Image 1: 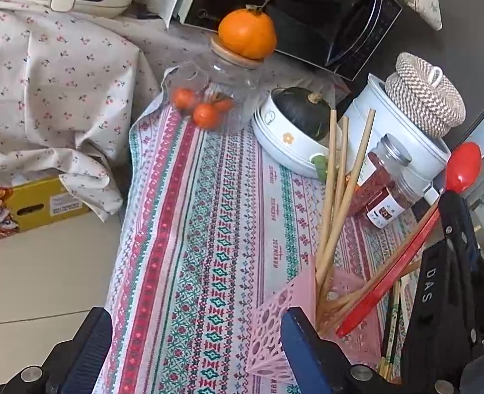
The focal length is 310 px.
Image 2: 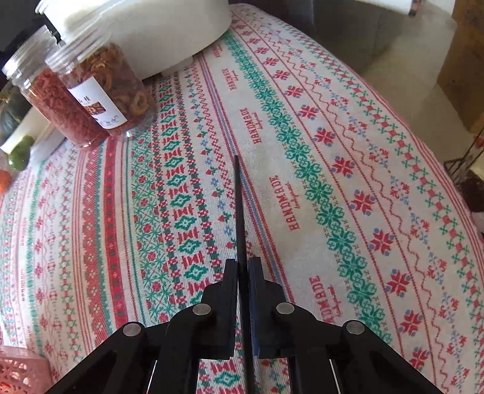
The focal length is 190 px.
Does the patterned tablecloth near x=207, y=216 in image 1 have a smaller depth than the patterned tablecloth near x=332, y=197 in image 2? nope
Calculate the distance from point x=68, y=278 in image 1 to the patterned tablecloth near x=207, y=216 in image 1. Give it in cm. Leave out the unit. 35.8
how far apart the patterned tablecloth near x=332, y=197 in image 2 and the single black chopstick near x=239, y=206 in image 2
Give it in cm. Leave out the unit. 6.1
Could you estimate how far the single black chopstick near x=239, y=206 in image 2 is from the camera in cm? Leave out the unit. 14.3
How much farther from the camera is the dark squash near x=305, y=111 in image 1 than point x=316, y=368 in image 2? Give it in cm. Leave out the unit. 40.5
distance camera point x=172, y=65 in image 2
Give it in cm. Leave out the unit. 21.7
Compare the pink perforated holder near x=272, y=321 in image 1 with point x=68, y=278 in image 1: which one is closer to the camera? pink perforated holder near x=272, y=321 in image 1
